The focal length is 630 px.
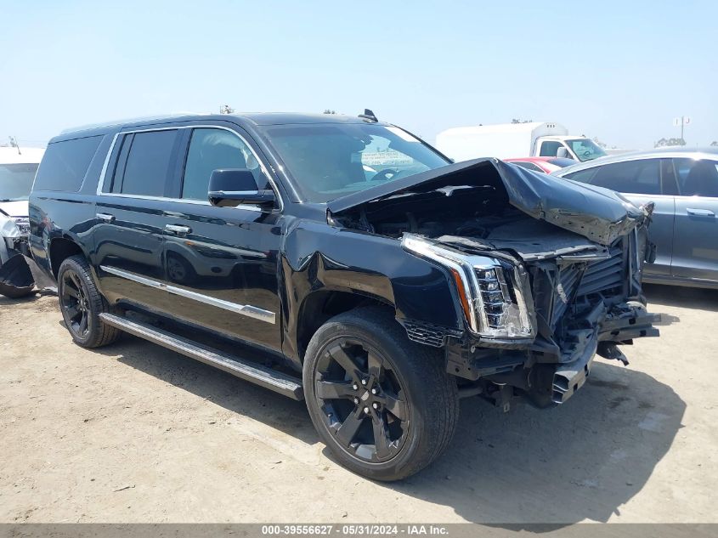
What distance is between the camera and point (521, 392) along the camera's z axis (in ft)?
10.7

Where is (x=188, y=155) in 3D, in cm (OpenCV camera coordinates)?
(-123, -82, 452)

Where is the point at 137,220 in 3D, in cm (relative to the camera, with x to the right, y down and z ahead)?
(-169, -37, 478)

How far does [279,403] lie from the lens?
453 centimetres

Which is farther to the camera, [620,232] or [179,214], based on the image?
[179,214]

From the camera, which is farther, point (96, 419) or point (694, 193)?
point (694, 193)

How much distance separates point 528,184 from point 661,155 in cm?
416

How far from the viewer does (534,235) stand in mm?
3562

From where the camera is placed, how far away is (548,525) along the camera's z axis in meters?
2.99

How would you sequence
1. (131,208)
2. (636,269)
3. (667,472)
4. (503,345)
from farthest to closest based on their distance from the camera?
(131,208), (636,269), (667,472), (503,345)

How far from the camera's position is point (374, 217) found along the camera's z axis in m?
3.58

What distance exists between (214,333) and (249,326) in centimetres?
47

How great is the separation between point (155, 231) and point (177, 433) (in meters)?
1.45

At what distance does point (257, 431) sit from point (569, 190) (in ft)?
8.07

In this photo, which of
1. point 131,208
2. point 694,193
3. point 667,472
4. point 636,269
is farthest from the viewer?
point 694,193

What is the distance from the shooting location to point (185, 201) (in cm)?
442

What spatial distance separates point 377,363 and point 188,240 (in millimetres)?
1774

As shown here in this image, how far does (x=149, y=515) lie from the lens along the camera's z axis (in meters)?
3.22

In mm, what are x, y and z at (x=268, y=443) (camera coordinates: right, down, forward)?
(-564, 1091, 3922)

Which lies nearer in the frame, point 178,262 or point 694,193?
point 178,262

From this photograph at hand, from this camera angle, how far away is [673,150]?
678 cm

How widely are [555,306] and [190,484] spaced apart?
220 cm

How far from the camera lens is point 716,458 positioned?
352cm
